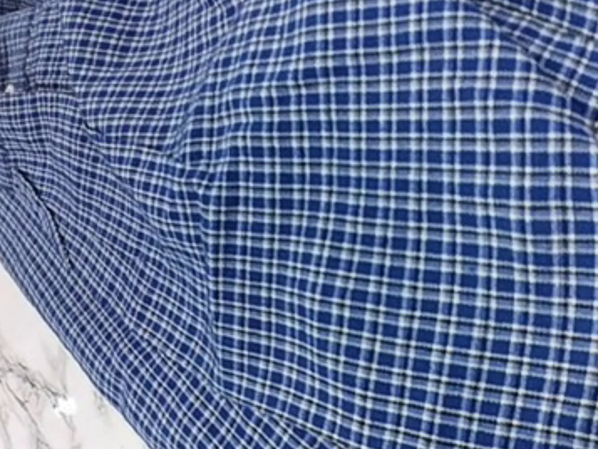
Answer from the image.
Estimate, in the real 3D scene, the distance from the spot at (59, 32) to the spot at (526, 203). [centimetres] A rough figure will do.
approx. 23 centimetres
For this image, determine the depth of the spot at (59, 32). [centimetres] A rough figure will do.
approx. 26 centimetres
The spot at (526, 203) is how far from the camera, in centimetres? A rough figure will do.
approx. 12 centimetres
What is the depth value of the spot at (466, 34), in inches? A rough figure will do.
approx. 5 inches
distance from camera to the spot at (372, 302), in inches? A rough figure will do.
approx. 6 inches
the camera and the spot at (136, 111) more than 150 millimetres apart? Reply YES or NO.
YES
